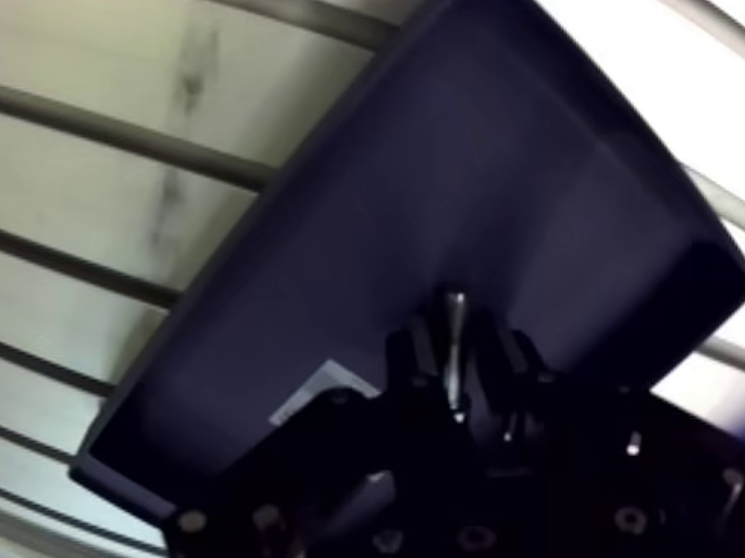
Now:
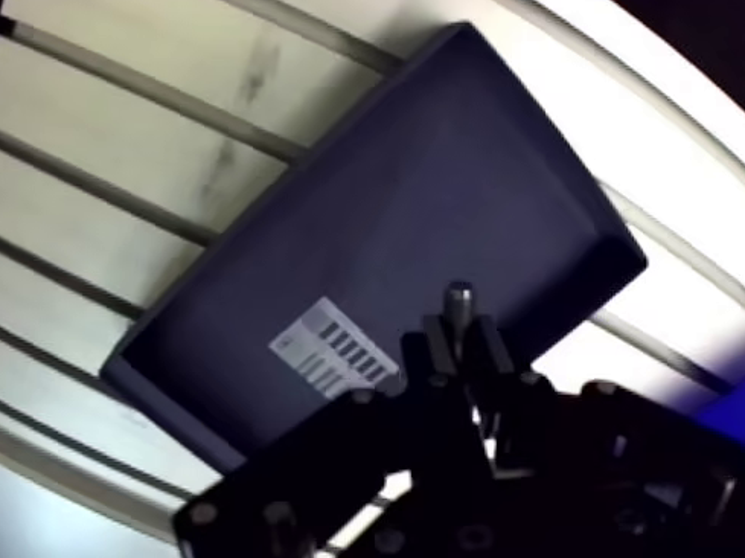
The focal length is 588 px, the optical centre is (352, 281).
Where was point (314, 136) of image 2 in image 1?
[286, 150]
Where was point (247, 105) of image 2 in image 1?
[187, 120]
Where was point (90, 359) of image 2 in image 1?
[67, 442]
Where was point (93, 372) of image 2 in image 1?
[74, 456]
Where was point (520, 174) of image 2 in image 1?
[581, 171]
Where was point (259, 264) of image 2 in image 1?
[240, 327]
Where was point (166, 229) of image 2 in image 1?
[119, 292]
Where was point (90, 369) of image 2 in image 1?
[71, 452]
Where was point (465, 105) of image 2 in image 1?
[496, 83]
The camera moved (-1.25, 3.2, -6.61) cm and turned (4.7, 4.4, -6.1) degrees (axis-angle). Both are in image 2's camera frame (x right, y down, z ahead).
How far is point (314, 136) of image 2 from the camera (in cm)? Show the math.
Match in image 1: (286, 150)
Lens distortion: small
Corrected for the turn = (286, 150) rotated by (-4.7, -4.4, 6.1) degrees = (253, 190)
Disparity in x = 253 - 314 = -61 px
Pixels from centre = 253 - 352 = -99 px
Depth = (focal length * move right - pixels from centre * move ahead) / disparity = (588 * (-1.25) - (-99) * (-6.61)) / (-61) = (-735 - 654.39) / (-61) = -1389.39 / (-61) = 22.8 cm
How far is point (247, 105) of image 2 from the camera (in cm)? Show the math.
Match in image 1: (187, 120)
Lens distortion: too large to triangulate
Estimated depth ≈ 22.4 cm
